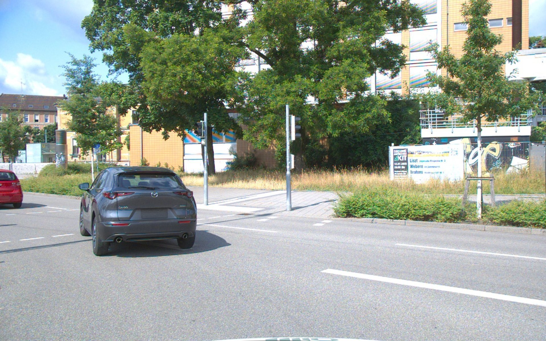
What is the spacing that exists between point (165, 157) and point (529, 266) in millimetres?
40647

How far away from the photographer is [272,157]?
4060 cm

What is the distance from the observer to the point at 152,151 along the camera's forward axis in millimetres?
45550

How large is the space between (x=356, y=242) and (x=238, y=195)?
1261 centimetres

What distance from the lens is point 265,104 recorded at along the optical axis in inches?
953

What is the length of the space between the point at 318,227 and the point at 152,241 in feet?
17.4

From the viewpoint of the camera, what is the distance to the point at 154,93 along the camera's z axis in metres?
23.3

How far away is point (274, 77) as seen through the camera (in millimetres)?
24394

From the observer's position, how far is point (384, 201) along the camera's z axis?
13.0 meters

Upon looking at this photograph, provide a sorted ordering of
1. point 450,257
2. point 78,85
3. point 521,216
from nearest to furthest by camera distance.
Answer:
point 450,257 < point 521,216 < point 78,85

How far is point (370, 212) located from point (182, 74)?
44.4ft

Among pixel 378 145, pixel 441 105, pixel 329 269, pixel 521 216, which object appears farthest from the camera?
pixel 378 145

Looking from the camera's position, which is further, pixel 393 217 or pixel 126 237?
pixel 393 217

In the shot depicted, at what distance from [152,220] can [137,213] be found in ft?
0.85

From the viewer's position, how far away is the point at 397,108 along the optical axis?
30648mm

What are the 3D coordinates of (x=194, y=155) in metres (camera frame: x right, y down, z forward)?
(-7.92, -1.14, 43.96)

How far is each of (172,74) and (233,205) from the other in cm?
879

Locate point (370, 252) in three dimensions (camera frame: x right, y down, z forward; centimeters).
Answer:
(170, 148, 840)

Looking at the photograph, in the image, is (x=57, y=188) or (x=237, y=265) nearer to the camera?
(x=237, y=265)

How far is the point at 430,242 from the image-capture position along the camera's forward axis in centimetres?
941

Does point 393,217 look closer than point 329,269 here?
No

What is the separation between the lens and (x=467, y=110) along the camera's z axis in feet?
40.3

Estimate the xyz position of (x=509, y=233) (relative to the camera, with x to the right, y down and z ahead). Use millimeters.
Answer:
(5408, 1455, 10715)
